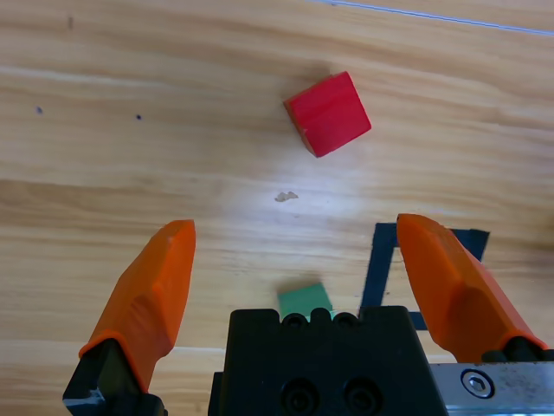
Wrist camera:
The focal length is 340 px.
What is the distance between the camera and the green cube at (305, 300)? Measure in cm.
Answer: It's roughly 28.1 centimeters from the lens.
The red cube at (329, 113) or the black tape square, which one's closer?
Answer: It looks like the red cube is nearer.
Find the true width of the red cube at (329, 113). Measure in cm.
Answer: Approximately 4.3 centimeters.
